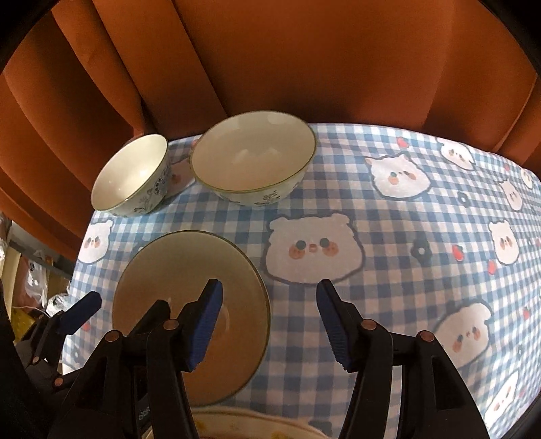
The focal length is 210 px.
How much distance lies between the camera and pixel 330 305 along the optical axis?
88mm

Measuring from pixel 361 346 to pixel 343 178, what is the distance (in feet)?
0.722

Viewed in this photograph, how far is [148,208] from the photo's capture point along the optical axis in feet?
0.730

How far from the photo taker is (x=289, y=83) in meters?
0.239

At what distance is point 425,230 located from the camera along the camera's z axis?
0.651 feet

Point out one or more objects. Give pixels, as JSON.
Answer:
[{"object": "yellow-rimmed plate", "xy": [257, 422]}]

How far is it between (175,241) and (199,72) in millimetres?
230

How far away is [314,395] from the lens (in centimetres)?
14.1

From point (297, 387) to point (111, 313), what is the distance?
0.235 metres

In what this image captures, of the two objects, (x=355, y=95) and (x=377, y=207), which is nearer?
(x=377, y=207)

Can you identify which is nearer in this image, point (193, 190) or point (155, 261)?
point (155, 261)

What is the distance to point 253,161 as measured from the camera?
232 mm

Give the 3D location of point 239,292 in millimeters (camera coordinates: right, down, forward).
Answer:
(-21, 42, 140)

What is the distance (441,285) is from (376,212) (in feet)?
0.384

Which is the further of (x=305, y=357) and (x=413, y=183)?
(x=413, y=183)

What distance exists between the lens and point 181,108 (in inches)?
10.18

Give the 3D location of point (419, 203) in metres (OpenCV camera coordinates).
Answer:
(0.194, -0.036, 0.216)

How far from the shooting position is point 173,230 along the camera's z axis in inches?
9.43
